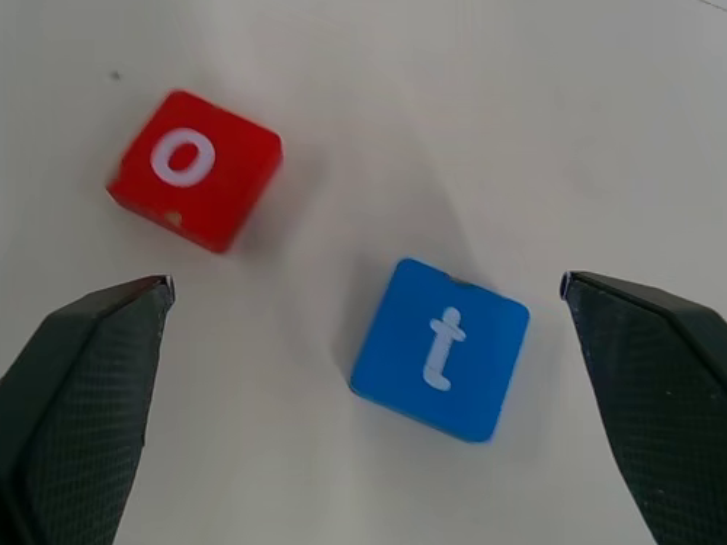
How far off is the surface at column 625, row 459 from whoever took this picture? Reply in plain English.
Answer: The surface at column 625, row 459 appears at a camera distance of 8.6 centimetres.
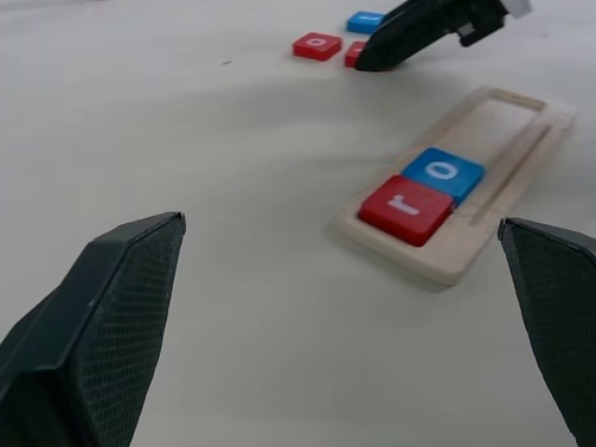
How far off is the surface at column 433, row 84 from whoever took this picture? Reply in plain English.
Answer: The surface at column 433, row 84 appears at a camera distance of 30.2 centimetres.
